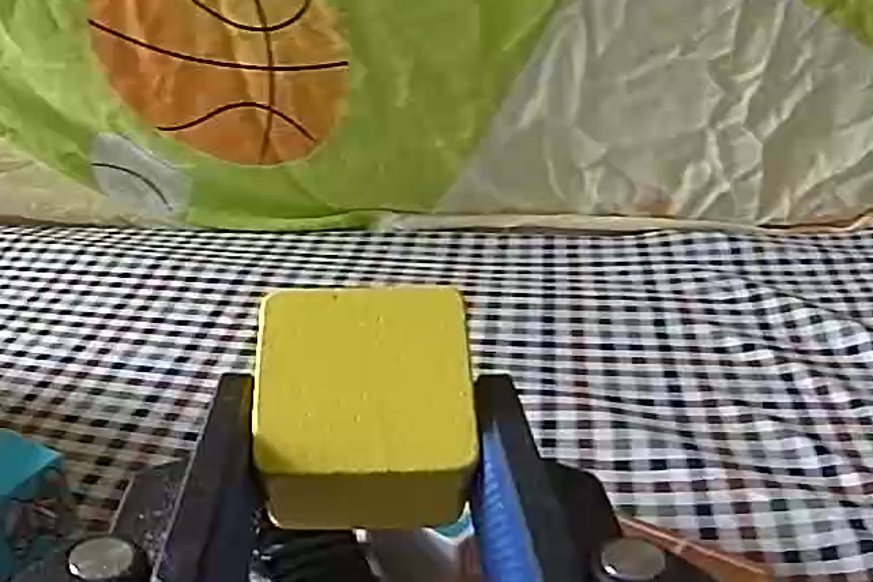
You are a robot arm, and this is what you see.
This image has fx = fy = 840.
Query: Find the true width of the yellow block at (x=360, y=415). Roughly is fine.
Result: 3 centimeters.
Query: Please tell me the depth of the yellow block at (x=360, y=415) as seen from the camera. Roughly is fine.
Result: 11 centimeters.
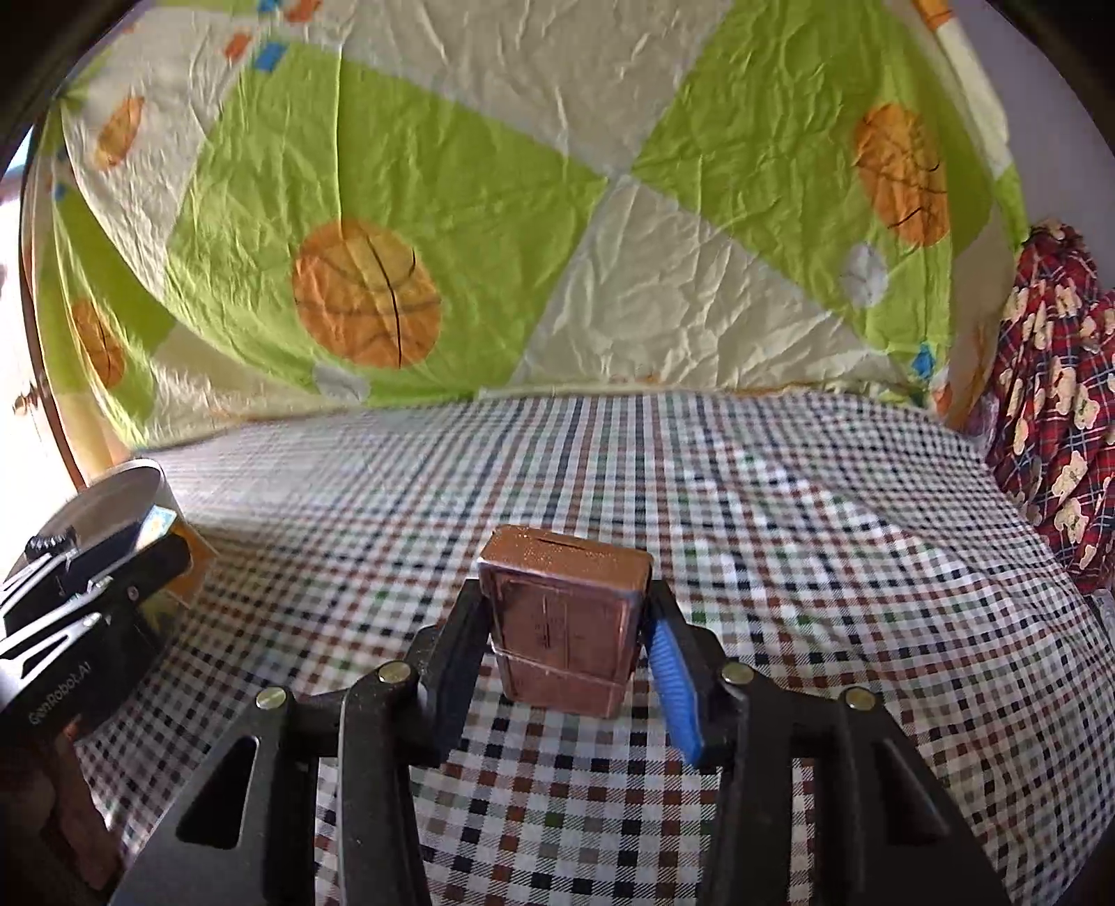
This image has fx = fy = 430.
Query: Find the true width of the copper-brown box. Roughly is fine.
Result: 4 centimeters.
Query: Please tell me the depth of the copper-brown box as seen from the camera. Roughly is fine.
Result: 10 centimeters.
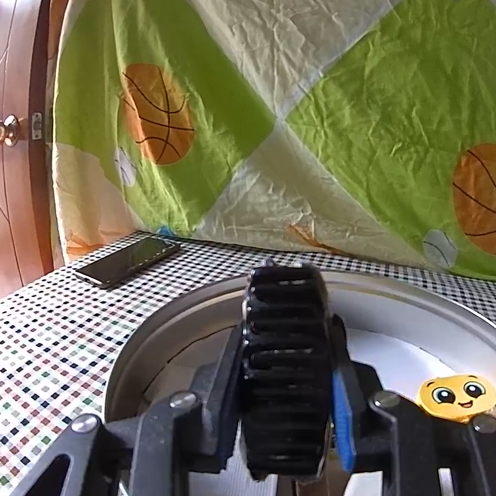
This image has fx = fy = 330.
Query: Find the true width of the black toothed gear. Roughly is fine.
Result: 3 centimeters.
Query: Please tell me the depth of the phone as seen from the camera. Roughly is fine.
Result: 39 centimeters.
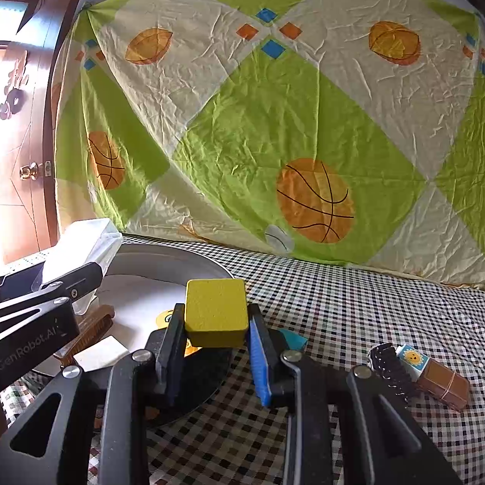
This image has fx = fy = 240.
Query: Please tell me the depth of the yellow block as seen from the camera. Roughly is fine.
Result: 11 centimeters.
